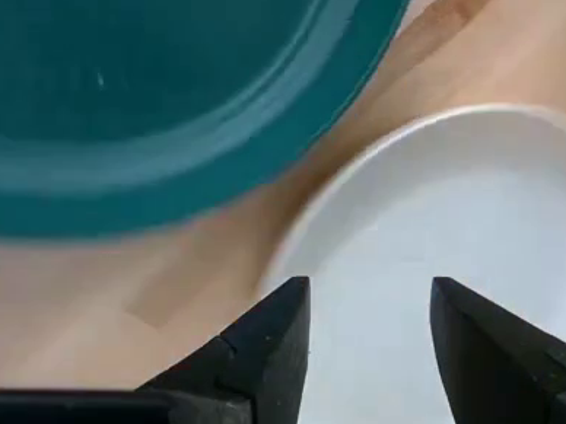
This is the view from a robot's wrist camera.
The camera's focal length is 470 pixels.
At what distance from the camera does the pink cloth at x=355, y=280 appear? not found
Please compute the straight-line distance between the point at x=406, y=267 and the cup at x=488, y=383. no cup in this image
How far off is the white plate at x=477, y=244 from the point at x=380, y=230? approx. 5.4 cm
